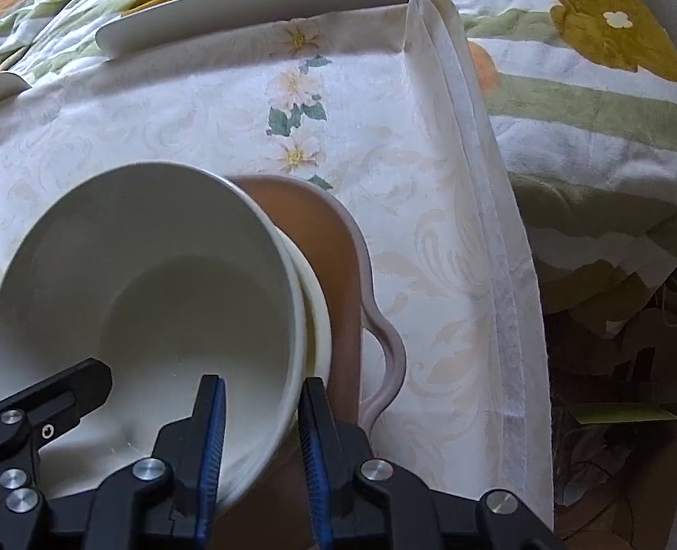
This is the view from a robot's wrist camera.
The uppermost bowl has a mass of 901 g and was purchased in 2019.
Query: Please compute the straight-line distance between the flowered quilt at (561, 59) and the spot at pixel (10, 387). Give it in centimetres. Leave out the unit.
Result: 63
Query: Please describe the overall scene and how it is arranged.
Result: Pale bowls are nested together on top of a pinkish container, which rests on a light cloth decorated with flowers. Black gripper parts with blue inner surfaces reach in from the bottom of the view. Patterned fabric with green stripes and flowers is visible beyond the cloth.
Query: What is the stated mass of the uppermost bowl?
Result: 901 g
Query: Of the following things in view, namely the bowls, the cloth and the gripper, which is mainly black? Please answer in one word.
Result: Gripper
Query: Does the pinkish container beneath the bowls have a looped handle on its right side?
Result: Yes, it does.
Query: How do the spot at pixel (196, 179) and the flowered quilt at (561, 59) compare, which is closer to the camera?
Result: spot at pixel (196, 179)
